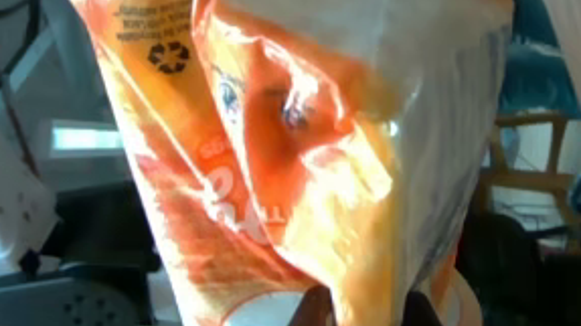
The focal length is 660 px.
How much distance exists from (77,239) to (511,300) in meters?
0.287

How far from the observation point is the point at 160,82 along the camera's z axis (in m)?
0.104

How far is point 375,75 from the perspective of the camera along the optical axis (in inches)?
3.15

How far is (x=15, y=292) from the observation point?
447 millimetres

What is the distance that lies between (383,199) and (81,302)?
15.81 inches

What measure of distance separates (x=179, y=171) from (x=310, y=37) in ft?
0.124

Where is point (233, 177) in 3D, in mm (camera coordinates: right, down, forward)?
(-9, 2, 107)

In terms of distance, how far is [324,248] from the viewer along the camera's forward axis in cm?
8.7

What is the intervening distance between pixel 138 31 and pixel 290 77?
0.029m

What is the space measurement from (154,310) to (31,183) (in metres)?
0.117

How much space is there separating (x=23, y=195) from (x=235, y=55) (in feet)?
1.302

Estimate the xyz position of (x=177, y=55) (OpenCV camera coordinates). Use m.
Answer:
(-0.017, -0.017, 0.102)

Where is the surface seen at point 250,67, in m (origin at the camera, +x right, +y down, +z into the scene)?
(-0.005, -0.013, 0.089)

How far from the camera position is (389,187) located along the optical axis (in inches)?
3.11

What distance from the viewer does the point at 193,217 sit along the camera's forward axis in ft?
0.378

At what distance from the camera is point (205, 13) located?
0.304 feet

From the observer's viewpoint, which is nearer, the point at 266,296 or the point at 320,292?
the point at 320,292

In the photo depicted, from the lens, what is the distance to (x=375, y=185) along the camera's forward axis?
0.079 meters

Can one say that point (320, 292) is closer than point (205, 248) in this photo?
Yes

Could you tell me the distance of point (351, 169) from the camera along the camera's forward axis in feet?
0.266
